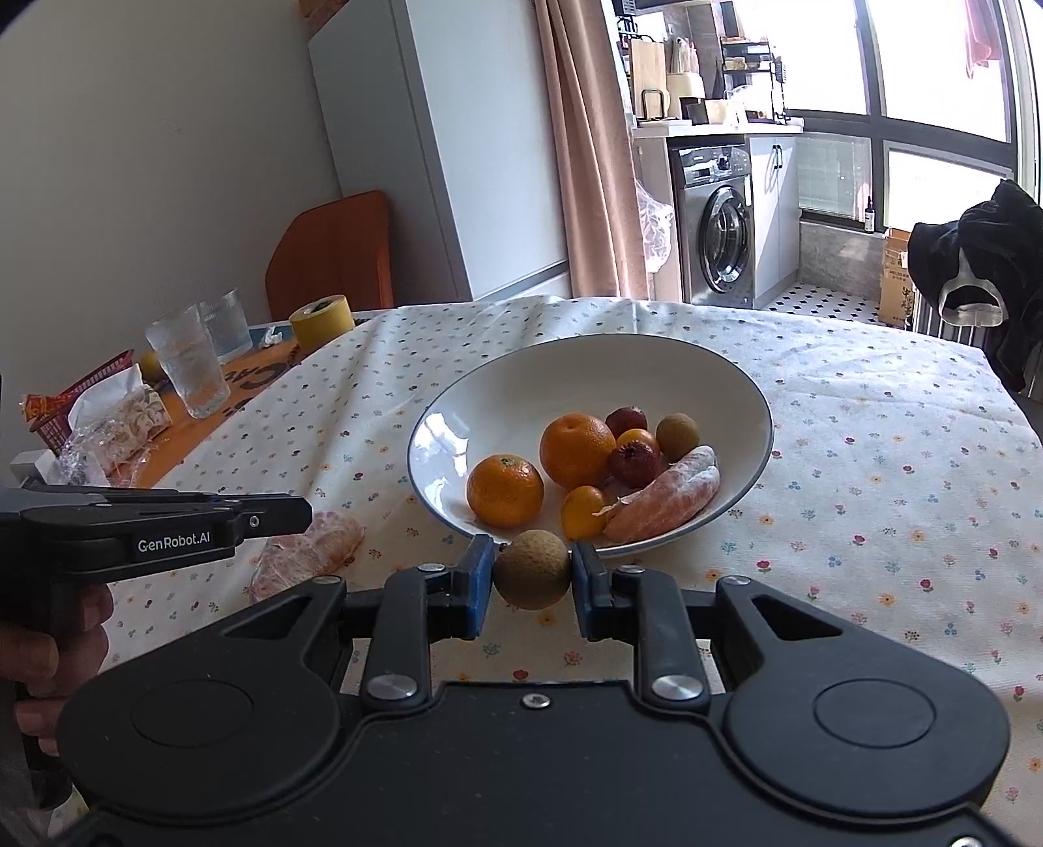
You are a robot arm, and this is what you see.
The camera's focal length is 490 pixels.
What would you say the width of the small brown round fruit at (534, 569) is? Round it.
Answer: About 2 cm.
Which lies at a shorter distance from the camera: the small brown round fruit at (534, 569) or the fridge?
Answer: The small brown round fruit.
